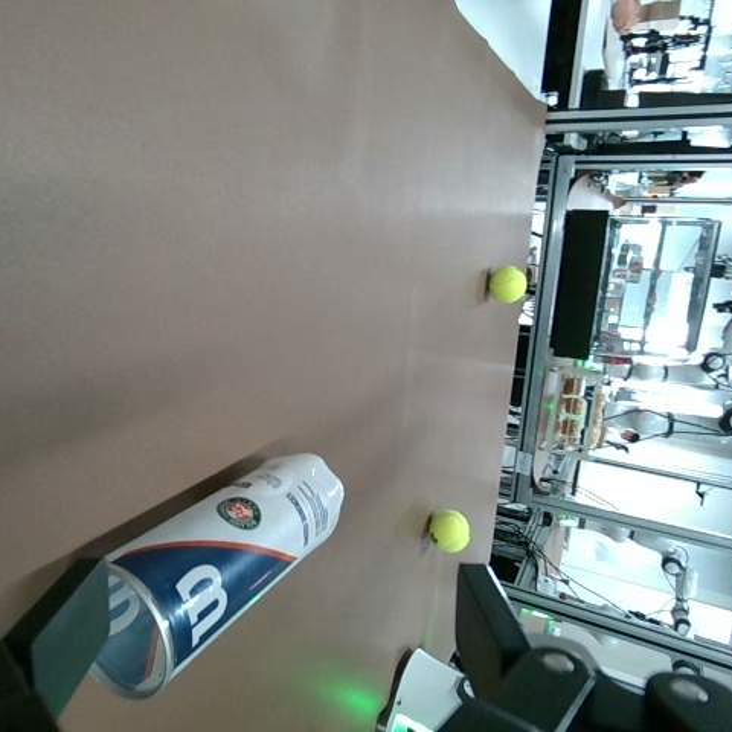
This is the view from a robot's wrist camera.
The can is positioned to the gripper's left.
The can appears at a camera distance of 12.8 inches.
